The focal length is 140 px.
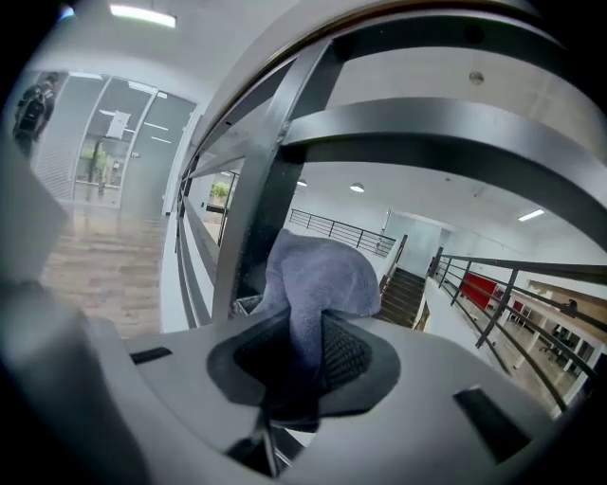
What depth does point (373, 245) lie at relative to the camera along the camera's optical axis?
6.09 m

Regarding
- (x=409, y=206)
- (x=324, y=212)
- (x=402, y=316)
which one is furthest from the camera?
(x=324, y=212)

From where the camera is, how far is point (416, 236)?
610.9 cm

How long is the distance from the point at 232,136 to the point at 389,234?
8850 millimetres

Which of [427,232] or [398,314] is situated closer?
[398,314]

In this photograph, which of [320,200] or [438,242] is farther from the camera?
[320,200]

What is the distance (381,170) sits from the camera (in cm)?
523.3

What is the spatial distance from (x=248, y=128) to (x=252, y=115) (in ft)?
2.71

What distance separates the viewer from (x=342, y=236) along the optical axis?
6983 millimetres

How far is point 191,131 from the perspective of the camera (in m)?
2.13

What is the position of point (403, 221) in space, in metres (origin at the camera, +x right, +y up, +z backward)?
(5.154, 0.945, -6.592)

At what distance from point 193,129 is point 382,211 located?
277.26 inches

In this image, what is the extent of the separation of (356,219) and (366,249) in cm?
158.2

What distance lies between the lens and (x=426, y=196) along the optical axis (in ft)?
14.83

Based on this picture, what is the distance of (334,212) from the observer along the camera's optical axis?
24.689 ft

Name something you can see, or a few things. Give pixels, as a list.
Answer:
- black post (262, 189)
- cloth (317, 270)

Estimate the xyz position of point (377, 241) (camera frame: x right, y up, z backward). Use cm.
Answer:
(328.6, -8.0, -601.9)

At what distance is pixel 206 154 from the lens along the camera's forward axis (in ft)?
15.87
